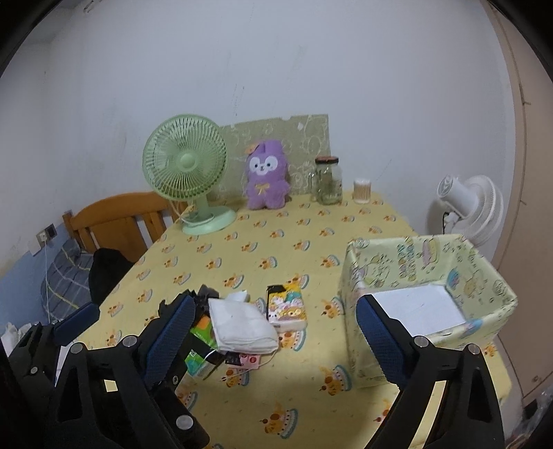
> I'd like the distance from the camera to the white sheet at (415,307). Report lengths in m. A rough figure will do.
roughly 0.24 m
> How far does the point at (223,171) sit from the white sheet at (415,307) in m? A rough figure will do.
roughly 0.51 m
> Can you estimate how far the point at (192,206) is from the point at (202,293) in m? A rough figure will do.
roughly 0.60 m
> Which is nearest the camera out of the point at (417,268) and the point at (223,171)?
the point at (417,268)
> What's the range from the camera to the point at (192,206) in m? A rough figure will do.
roughly 0.79 m
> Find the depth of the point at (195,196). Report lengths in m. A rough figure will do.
roughly 0.51 m
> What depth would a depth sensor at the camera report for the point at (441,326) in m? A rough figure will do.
roughly 0.20 m
